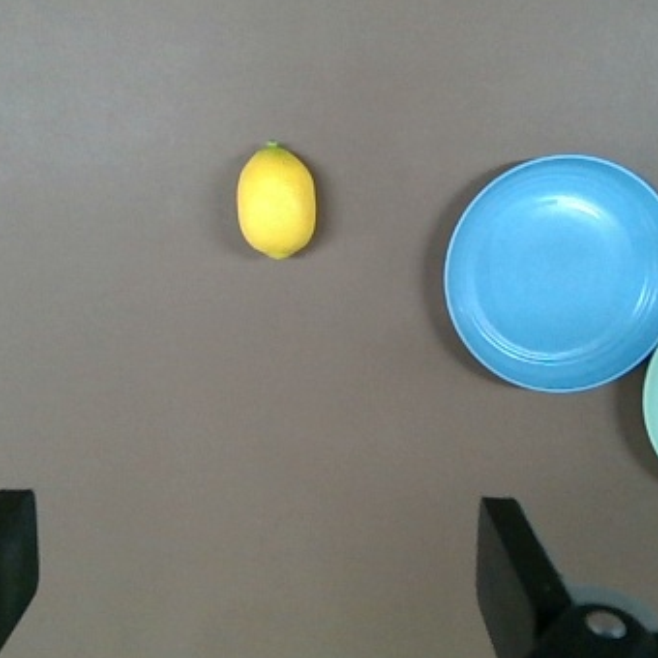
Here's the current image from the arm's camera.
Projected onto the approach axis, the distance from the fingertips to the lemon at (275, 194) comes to 42.1 centimetres.
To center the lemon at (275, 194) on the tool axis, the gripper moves 1.4 centimetres left and 6.8 centimetres up.
